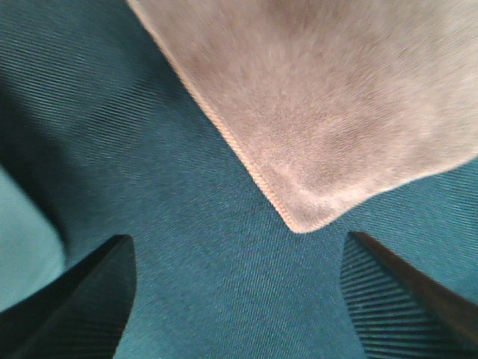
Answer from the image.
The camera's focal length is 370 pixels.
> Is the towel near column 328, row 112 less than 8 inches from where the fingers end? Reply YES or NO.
YES
